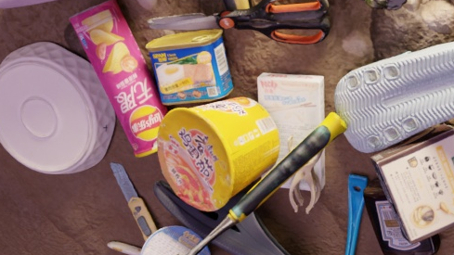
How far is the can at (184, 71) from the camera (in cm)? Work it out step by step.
Edges: (154, 75), (227, 60)
True span: about 9.9 cm
Span in the image = sqrt((227 - 154)^2 + (75 - 60)^2) = 75 px
Focal length: about 850 px
Distance = focal length * true span / span in the image = 850 * 9.9 / 75 = 112.2 cm
